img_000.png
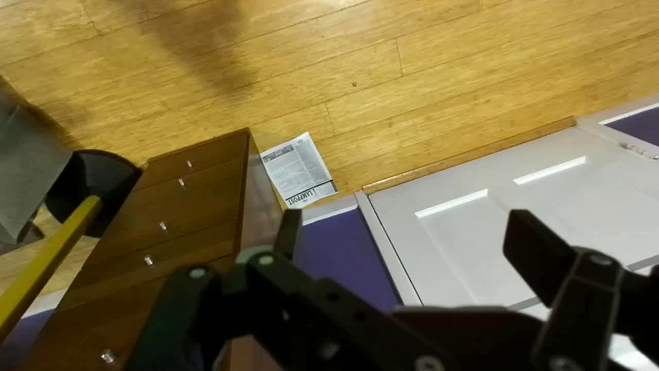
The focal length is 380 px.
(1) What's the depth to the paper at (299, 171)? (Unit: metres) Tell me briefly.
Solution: Roughly 1.46 m.
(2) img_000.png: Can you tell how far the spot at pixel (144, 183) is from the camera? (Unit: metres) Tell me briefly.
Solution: About 1.16 m from the camera.
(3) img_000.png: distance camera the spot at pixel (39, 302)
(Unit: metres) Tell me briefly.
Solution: Somewhere near 1.52 m.
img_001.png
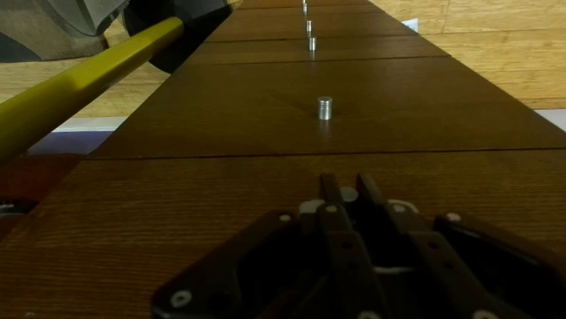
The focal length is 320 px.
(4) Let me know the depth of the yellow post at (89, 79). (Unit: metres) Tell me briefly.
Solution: 0.57 m, roughly.
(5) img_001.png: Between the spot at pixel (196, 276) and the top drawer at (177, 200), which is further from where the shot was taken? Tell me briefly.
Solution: The top drawer at (177, 200).
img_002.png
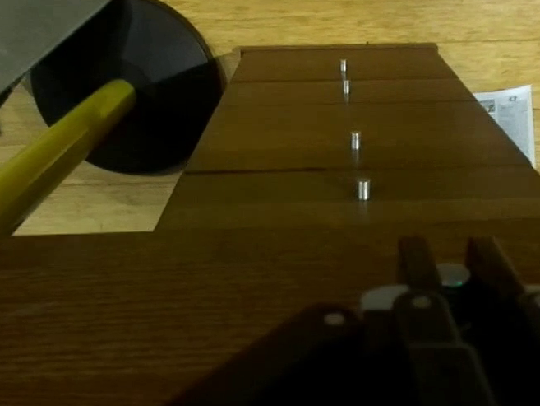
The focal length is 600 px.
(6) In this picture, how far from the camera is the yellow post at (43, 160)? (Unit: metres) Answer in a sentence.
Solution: Its depth is about 0.82 m.
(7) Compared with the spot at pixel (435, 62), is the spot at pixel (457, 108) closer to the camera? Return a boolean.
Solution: True
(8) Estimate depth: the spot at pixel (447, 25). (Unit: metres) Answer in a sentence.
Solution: It's roughly 1.12 m from the lens.
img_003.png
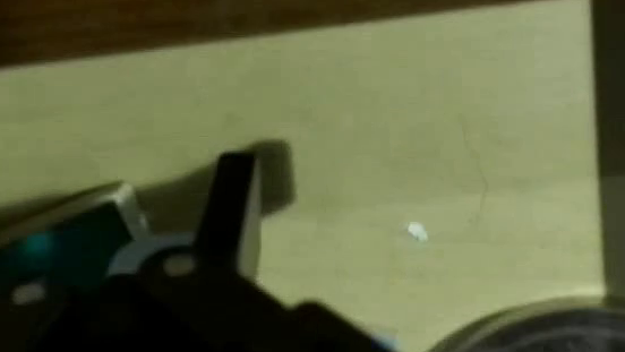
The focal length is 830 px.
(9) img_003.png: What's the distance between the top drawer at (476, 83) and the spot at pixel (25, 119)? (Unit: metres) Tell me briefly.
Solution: Approximately 0.14 m.
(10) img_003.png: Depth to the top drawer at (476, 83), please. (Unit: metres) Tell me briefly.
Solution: 0.26 m.
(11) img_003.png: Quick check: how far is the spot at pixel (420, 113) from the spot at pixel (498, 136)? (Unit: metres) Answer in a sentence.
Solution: I'd say 0.03 m.
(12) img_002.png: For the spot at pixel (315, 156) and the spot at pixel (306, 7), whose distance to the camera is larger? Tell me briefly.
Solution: Farther: the spot at pixel (306, 7)
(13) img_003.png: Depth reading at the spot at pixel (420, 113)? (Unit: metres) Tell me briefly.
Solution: About 0.26 m.
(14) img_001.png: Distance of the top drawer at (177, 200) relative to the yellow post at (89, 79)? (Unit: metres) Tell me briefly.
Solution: roughly 0.51 m
